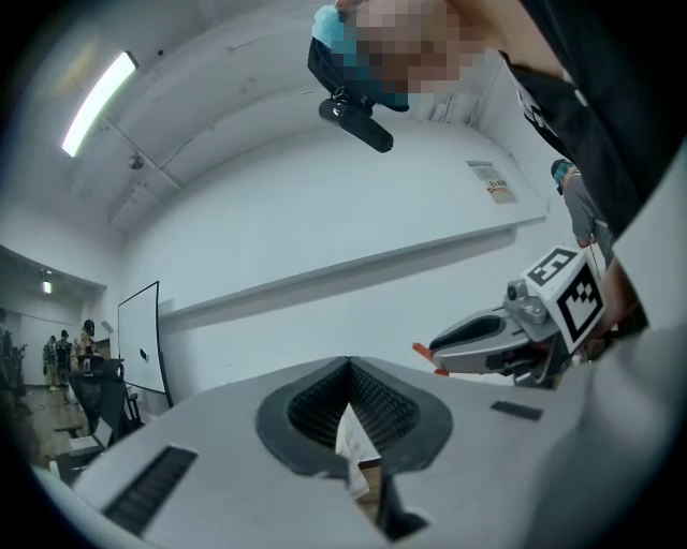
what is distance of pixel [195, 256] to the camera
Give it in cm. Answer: 106.7 centimetres.
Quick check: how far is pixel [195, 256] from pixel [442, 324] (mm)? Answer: 1946 millimetres.
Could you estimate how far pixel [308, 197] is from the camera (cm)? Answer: 111.3 centimetres.
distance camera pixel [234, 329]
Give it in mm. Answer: 1051 millimetres.
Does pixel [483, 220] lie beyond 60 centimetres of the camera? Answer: Yes.
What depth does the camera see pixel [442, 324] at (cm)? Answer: 93.7 centimetres.
